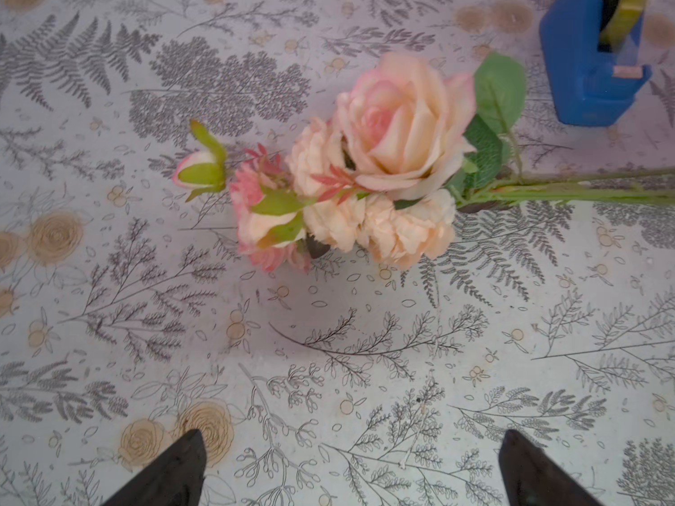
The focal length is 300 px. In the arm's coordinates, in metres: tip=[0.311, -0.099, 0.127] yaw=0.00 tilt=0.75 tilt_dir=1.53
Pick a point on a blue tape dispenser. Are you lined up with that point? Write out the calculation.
Blue tape dispenser: at (592, 21)
Going straight down, the gripper lands at: (350, 400)
Error right in the image ≈ 0.186 m
Error up in the image ≈ 0.261 m
Image right, in the arm's axes = (cos(yaw), sin(yaw)) = (cos(0.00), sin(0.00)) = (1.000, 0.000)
Image up, in the arm's axes = (-sin(yaw), cos(yaw)) = (0.000, 1.000)
Move = error right × image right + error up × image up = 0.186 × (1.000, 0.000) + 0.261 × (0.000, 1.000) = (0.186, 0.261) m
Goal = tip + move = (0.311, -0.099) + (0.186, 0.261) = (0.497, 0.162) m
Distance to move = √(0.186² + 0.261²) = 0.320 m
Lined up (within 0.02 m)? 0.320 ≥ 0.02, so no
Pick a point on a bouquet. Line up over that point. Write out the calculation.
Bouquet: at (416, 152)
Going straight down, the gripper lands at: (350, 400)
Error right in the image ≈ 0.029 m
Error up in the image ≈ 0.113 m
Image right, in the arm's axes = (cos(yaw), sin(yaw)) = (cos(0.00), sin(0.00)) = (1.000, 0.000)
Image up, in the arm's axes = (-sin(yaw), cos(yaw)) = (0.000, 1.000)
Move = error right × image right + error up × image up = 0.029 × (1.000, 0.000) + 0.113 × (0.000, 1.000) = (0.029, 0.113) m
Goal = tip + move = (0.311, -0.099) + (0.029, 0.113) = (0.340, 0.014) m
Distance to move = √(0.029² + 0.113²) = 0.117 m
Lined up before moving (within 0.02 m)? 0.117 ≥ 0.02, so no
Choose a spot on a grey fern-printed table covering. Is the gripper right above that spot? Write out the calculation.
Grey fern-printed table covering: at (595, 326)
Going straight down, the gripper lands at: (350, 400)
Error right in the image ≈ 0.178 m
Error up in the image ≈ 0.046 m
Image right, in the arm's axes = (cos(yaw), sin(yaw)) = (cos(0.00), sin(0.00)) = (1.000, 0.000)
Image up, in the arm's axes = (-sin(yaw), cos(yaw)) = (0.000, 1.000)
Move = error right × image right + error up × image up = 0.178 × (1.000, 0.000) + 0.046 × (0.000, 1.000) = (0.178, 0.046) m
Goal = tip + move = (0.311, -0.099) + (0.178, 0.046) = (0.489, -0.053) m
Distance to move = √(0.178² + 0.046²) = 0.184 m
Lined up (within 0.02 m)? 0.184 ≥ 0.02, so no
